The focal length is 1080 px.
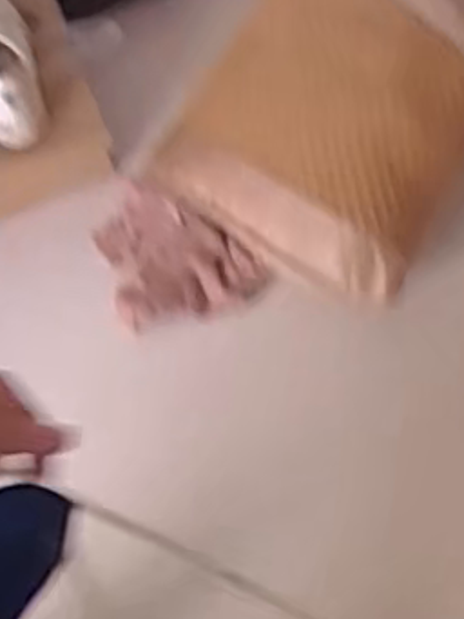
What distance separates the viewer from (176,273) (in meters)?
1.662

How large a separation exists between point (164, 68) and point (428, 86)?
407 millimetres

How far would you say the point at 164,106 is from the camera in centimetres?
171.0

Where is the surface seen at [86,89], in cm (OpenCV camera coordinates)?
(-22.0, -33.2, 170.8)

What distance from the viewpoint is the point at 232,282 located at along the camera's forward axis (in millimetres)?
1612

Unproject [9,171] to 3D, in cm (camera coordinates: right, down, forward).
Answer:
(-33.7, -20.8, 171.0)

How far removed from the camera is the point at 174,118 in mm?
1707

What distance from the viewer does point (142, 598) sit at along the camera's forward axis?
4.710ft

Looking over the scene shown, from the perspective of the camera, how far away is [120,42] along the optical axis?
1.727 meters

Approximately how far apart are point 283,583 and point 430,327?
40.6 centimetres

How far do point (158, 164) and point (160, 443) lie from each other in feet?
1.426

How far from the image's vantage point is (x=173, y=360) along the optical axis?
1.614 meters

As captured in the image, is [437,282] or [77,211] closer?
[437,282]

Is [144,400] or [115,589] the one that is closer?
[115,589]

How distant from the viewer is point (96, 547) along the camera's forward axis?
143.4 cm

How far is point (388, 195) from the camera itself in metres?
1.620

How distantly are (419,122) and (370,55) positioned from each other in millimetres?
132

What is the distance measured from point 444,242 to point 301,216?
207mm

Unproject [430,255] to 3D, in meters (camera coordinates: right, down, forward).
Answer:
(0.279, -0.076, 1.513)

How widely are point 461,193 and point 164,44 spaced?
0.519 m
